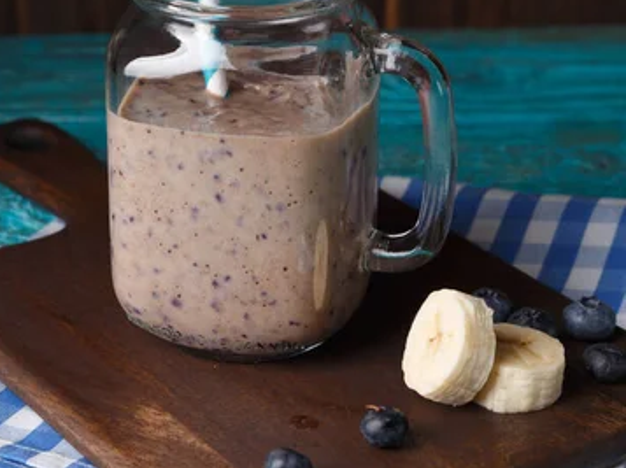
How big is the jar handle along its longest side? It measures roughly 2.8 in.
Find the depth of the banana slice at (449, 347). The depth is 29.6 in.
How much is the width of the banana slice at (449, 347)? About 1.3 in, judging by the image.
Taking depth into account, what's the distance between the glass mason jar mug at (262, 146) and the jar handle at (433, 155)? Close to 2.9 in.
